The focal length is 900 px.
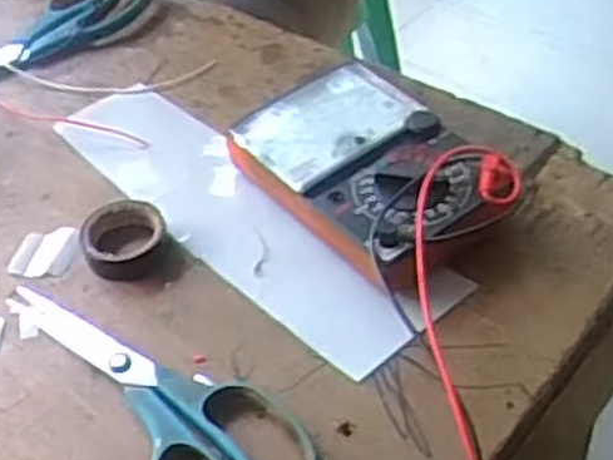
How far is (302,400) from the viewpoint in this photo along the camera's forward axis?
43.3 cm

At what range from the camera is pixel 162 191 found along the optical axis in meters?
0.55

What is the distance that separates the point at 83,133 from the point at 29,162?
0.134 ft

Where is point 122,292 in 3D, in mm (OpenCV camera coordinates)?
(-102, 35, 494)

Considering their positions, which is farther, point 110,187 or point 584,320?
point 110,187

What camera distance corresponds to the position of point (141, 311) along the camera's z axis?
483mm

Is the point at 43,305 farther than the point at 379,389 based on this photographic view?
Yes

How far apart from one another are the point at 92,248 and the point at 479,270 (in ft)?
0.71

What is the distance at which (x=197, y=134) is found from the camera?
0.59 m

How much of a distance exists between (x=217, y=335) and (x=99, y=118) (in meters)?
0.22

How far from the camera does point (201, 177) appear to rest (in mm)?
555

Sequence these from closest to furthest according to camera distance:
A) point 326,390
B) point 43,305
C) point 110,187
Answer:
point 326,390 → point 43,305 → point 110,187

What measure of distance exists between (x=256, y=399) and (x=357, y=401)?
0.05m

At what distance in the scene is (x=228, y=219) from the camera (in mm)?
526

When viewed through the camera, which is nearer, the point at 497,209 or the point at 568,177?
the point at 497,209

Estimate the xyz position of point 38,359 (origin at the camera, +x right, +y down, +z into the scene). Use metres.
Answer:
(-0.140, 0.067, 0.465)

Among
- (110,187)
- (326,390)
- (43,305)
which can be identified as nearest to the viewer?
(326,390)

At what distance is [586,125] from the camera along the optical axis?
1641 mm

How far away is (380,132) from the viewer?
521 millimetres

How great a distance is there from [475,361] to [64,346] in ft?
0.70

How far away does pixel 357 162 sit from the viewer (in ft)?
1.66

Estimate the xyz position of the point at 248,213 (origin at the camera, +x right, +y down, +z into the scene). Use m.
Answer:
(-0.034, -0.010, 0.529)

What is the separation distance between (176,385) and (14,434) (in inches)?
3.24
